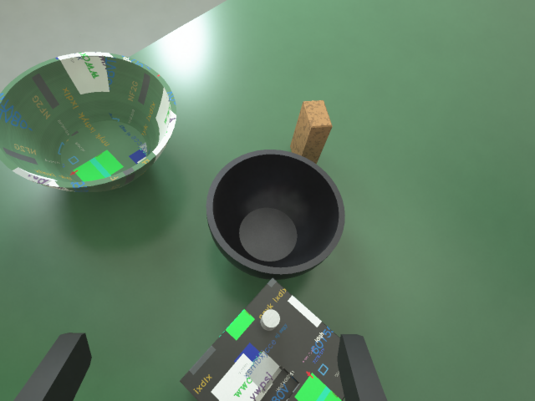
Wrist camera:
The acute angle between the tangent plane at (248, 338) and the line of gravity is 90 deg.
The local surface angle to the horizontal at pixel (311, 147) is 90 deg.
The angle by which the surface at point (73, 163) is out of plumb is 90 deg.
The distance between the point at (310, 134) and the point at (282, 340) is 0.132 metres.
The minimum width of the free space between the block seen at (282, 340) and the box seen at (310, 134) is 0.103 metres.
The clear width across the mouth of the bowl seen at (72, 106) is 0.099 metres.
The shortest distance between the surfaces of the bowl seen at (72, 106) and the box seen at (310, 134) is 0.084 metres.
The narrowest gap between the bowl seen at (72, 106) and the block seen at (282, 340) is 0.097 metres.
